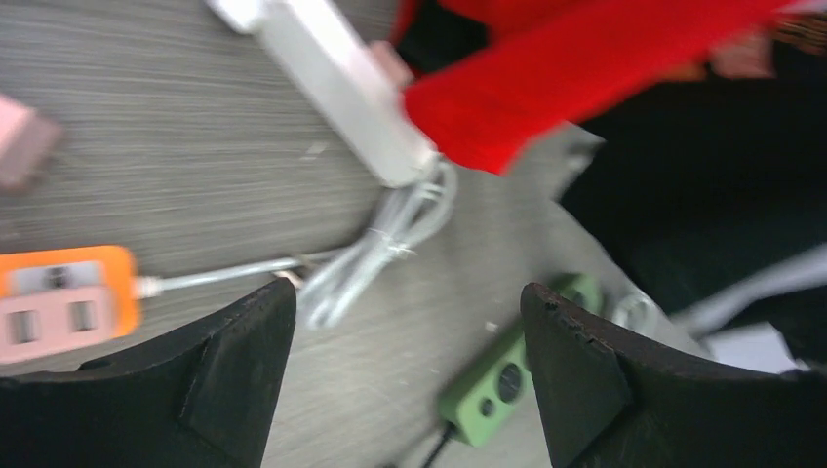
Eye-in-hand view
1. If this photo were mirrored by mistake, on which side of the orange socket strip @ (61,316) would the white power strip @ (305,34) appear, left or right?
left
2. Which side of the orange socket strip @ (61,316) is the inner side, facing the white power strip @ (305,34), in the image, right or left?
right
3. Assuming the white power strip @ (305,34) and the orange socket strip @ (61,316) were identical in real size, which would cover more pixels, the white power strip @ (305,34) or the orange socket strip @ (61,316)?
the orange socket strip
4. Scanning the photo from top to bottom, do you reach the orange socket strip @ (61,316) after the white power strip @ (305,34)?
yes
